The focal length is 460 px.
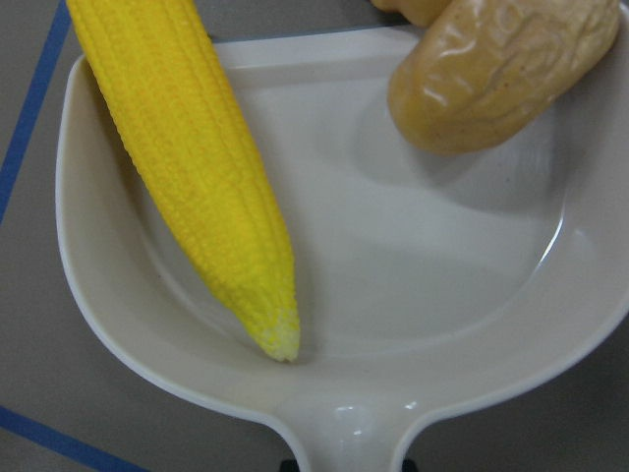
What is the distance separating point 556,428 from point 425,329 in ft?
0.24

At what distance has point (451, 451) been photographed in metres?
0.21

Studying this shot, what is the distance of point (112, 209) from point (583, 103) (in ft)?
0.68

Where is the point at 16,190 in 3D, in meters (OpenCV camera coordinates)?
(-0.155, -0.025, 0.237)

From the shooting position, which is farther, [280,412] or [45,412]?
[45,412]

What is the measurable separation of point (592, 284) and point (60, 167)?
0.681 feet

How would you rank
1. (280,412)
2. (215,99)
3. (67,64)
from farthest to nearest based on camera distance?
(67,64) > (215,99) > (280,412)

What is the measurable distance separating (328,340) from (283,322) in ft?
0.10

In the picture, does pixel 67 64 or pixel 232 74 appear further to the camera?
pixel 67 64

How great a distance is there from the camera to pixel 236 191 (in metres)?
0.18

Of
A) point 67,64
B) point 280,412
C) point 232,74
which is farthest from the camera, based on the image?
point 67,64

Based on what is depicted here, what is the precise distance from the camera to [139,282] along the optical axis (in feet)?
0.64

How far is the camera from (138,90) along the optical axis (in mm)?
187

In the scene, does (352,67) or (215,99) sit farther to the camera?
(352,67)

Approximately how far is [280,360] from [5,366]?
0.495 feet

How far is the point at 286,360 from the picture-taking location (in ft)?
0.63

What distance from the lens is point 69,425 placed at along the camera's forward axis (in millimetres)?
227

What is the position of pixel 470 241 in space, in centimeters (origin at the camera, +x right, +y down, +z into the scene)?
(7.0, 0.1, 20.5)

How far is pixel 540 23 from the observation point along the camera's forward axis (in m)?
0.15

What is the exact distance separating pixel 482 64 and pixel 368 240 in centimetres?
8.7

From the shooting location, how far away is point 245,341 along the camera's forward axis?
20.2cm

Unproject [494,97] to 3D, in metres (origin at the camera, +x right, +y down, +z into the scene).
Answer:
(0.062, -0.049, 0.158)

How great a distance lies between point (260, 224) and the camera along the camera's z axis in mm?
180
